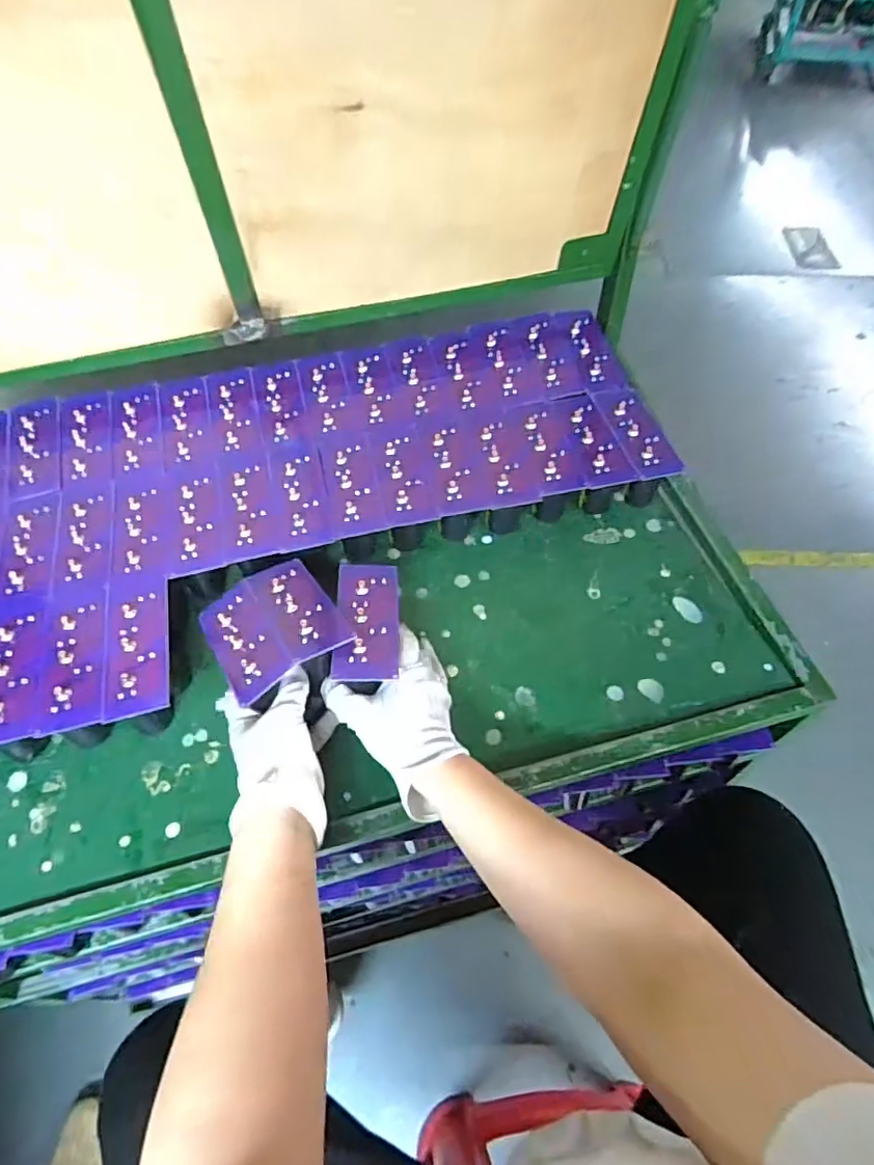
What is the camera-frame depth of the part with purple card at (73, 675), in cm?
55.1
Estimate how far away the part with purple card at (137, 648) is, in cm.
55.5
